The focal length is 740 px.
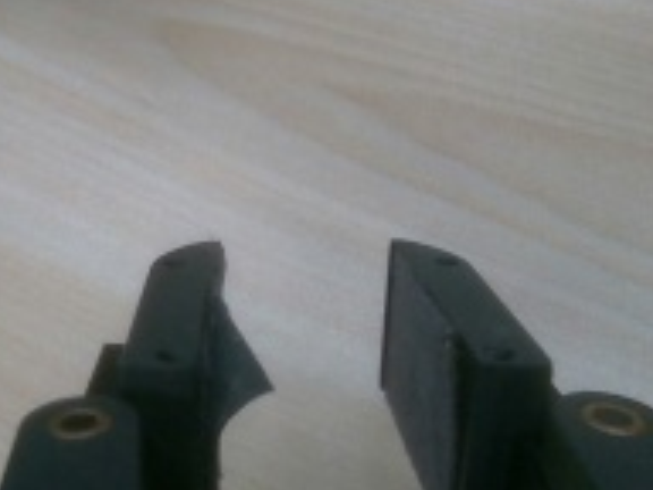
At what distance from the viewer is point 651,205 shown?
0.504 feet

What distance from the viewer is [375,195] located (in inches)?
6.20

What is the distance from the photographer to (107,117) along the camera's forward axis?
0.17 metres

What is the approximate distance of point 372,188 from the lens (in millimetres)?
158

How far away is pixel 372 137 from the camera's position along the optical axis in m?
0.16

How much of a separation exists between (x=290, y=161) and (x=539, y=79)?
5.6 cm

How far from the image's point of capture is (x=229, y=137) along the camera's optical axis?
165mm

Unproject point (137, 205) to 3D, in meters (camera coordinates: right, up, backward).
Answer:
(-0.042, 0.009, -0.160)

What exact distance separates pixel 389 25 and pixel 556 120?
0.04 metres

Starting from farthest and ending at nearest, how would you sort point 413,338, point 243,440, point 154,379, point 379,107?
point 379,107 > point 243,440 > point 413,338 > point 154,379

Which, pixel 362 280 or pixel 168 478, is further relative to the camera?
pixel 362 280

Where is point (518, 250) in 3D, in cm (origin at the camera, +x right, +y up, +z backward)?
(3.7, -0.1, -15.1)

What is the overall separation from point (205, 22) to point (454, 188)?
2.86 inches

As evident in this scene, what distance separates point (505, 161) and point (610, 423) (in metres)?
0.09

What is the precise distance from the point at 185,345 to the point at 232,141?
94 mm

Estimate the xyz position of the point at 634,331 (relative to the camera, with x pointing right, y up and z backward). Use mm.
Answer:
(56, -16, -144)

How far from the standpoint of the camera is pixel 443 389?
8.1 cm

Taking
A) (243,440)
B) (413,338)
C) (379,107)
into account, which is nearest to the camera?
(413,338)

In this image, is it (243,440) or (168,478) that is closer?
(168,478)

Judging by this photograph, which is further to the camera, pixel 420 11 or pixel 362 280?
pixel 420 11

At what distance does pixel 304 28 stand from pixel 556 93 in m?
0.06

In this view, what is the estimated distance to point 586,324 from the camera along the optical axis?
5.71 inches

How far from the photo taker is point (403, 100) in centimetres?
16.6
